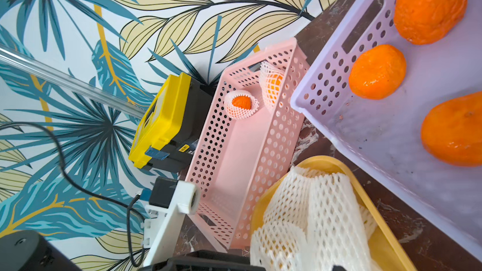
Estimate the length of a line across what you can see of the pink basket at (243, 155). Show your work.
Real span ≈ 34.6 cm
Edges: (212, 244), (282, 42)
Span in the image = sqrt((282 - 212)^2 + (244 - 42)^2) = 214 px
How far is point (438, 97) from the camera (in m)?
0.218
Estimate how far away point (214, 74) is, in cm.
61.7
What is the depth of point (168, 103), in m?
0.489
